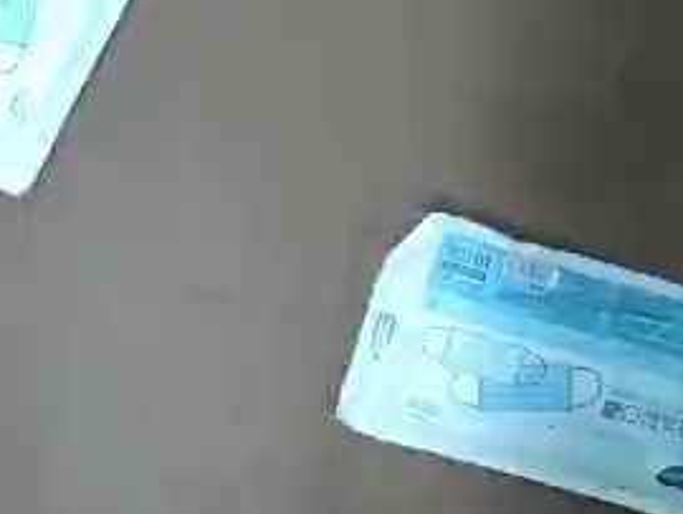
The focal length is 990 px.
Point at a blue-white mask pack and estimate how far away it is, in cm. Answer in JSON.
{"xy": [560, 365], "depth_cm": 59.7}
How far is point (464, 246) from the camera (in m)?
0.589
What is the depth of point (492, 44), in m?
0.581
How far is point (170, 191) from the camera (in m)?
0.603
